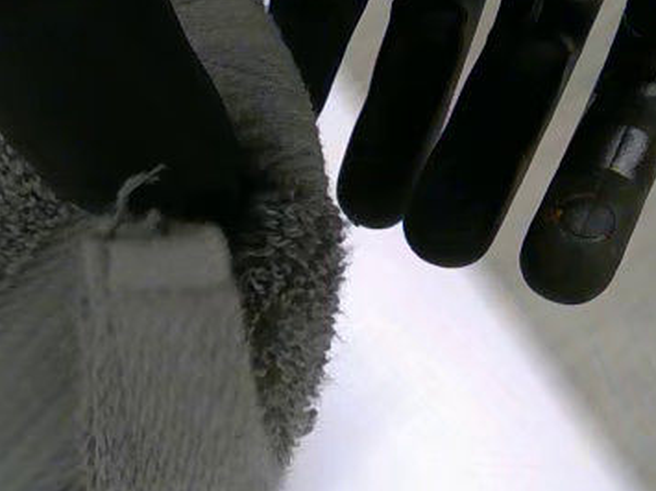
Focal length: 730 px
As the crow flies, the surface at (x=557, y=431) to the surface at (x=437, y=469) is 0.179 m.
The distance from the camera to the surface at (x=601, y=379) is 0.565 m.
Looking through the camera, the surface at (x=437, y=469) is about 0.399 m away.
